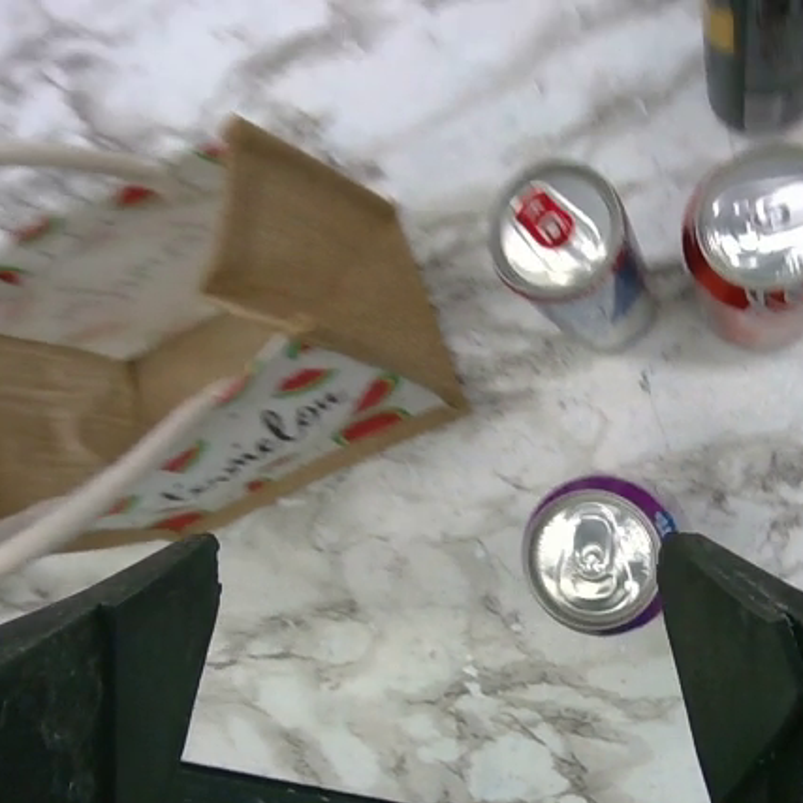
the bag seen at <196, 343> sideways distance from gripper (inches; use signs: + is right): -6.6
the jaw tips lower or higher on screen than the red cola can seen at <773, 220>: lower
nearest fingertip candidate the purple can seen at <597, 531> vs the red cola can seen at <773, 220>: purple can
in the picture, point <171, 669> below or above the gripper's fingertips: below
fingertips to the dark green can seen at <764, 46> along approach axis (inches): 9.1
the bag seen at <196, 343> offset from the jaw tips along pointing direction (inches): 11.1
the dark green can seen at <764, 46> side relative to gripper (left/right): right
